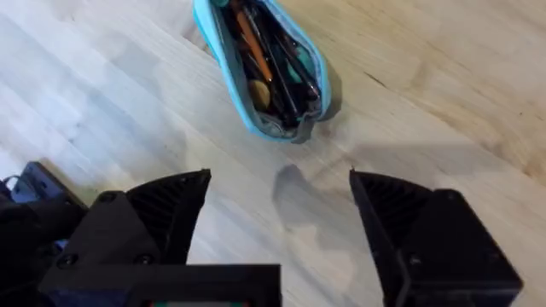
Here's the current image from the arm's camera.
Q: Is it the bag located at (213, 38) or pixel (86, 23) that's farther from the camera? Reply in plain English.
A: Looks like pixel (86, 23).
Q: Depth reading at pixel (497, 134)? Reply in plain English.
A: Around 13.3 inches.
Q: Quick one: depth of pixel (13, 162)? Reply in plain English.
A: I'd say 19.8 inches.
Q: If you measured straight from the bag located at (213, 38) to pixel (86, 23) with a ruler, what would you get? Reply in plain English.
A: Approximately 11.2 inches.
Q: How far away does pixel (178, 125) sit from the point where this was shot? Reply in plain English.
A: It's 17.0 inches away.
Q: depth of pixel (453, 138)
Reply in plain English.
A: It's roughly 13.7 inches from the lens.
